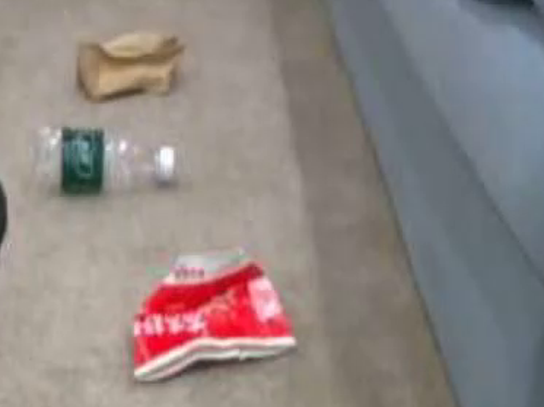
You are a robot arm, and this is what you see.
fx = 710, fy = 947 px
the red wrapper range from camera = 72.9 centimetres.
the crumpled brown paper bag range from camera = 117.0 centimetres.
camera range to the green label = 90.5 centimetres.
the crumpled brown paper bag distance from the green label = 29.7 centimetres.
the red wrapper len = 15.7 centimetres.
